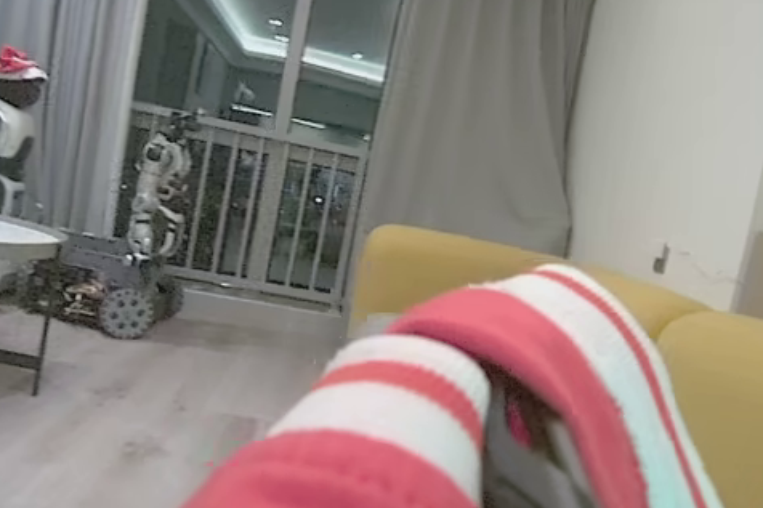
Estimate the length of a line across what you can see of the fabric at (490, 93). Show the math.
Actual span ≈ 93.0 cm
Edge pixels: (386, 81), (571, 104)
Apparent span = √((571 - 386)² + (104 - 81)²) = 186 px
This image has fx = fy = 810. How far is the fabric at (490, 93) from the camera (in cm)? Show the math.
Depth = focal length · actual span / apparent span = 810 · 93.0 / 186 = 405.0 cm
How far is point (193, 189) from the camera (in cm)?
387.2
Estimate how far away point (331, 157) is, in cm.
416.3
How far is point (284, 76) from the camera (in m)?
4.129
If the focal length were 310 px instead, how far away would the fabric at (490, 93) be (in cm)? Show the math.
Depth = focal length · actual span / apparent span = 310 · 93.0 / 186 = 155.0 cm
